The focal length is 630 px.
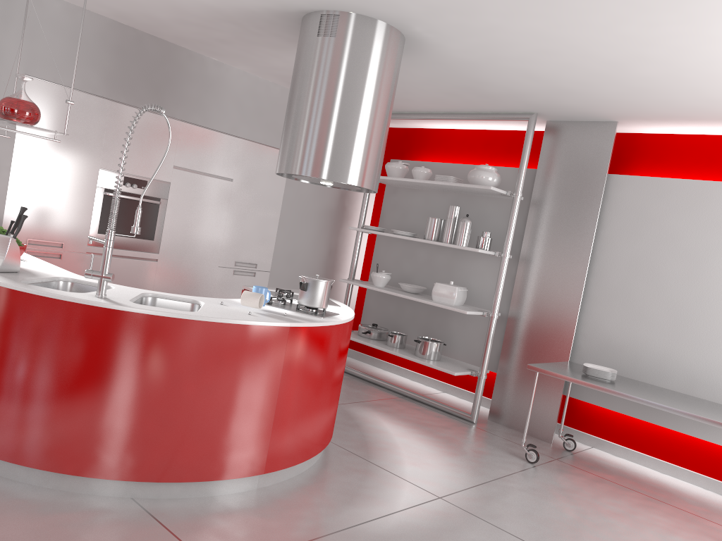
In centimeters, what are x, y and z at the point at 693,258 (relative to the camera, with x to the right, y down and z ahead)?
(239, -9, 449)

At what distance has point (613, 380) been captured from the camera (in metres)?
4.32

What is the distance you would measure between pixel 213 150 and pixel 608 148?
325cm

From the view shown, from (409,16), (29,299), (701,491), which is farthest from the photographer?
(701,491)

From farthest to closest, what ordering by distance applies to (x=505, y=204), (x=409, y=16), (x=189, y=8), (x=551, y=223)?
(x=505, y=204) → (x=551, y=223) → (x=189, y=8) → (x=409, y=16)

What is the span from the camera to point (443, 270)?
19.4 ft

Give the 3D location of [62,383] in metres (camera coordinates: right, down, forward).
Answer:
(-1.31, 0.50, 2.75)

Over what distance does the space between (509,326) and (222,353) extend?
122 inches

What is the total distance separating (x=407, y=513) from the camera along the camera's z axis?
3.23m

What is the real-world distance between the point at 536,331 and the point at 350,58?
280cm

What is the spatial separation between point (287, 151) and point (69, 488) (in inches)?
82.3

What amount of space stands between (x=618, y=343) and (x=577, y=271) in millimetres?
635

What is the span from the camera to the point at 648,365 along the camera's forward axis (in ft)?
15.2

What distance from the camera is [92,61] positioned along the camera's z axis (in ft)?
14.9

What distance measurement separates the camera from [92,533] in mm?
2514

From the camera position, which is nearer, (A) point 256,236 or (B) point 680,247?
(B) point 680,247

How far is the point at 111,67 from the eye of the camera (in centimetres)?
464

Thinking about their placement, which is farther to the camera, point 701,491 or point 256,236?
point 256,236

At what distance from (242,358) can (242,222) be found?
294cm

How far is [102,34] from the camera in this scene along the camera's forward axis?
4551mm

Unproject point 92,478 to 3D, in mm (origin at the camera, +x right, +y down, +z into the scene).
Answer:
(-1211, 941, 2823)

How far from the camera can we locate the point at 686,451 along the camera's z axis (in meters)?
4.69

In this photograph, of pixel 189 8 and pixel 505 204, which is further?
pixel 505 204
